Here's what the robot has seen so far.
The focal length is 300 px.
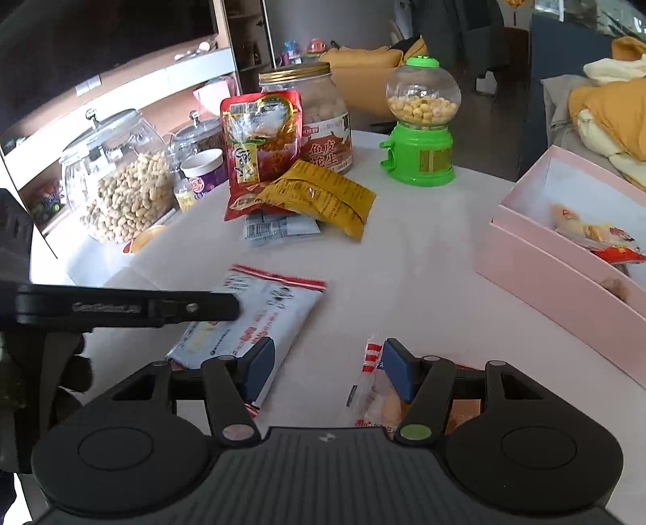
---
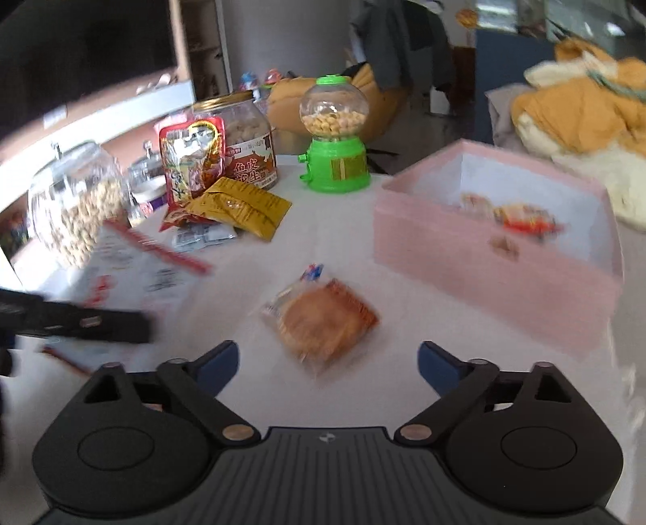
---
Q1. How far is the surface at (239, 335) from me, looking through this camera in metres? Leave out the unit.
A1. 0.207

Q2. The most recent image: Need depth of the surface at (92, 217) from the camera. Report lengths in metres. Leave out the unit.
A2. 0.533

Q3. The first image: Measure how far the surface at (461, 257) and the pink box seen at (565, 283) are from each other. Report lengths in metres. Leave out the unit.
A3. 0.097

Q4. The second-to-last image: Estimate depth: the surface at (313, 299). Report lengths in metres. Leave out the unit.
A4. 0.211

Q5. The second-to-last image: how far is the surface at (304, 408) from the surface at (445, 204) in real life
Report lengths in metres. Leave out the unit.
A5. 0.245

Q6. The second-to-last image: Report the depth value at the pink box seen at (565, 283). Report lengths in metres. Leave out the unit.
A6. 0.158

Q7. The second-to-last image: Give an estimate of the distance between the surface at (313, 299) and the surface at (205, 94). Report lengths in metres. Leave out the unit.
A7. 2.181

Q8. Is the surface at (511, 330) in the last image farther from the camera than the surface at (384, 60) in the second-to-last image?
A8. Nope

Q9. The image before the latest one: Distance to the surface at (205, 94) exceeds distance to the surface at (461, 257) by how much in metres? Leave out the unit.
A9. 1.508

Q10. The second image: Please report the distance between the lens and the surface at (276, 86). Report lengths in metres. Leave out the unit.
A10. 1.411

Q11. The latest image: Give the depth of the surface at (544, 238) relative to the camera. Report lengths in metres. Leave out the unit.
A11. 0.219

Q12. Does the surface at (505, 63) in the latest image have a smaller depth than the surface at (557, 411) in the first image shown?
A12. Nope

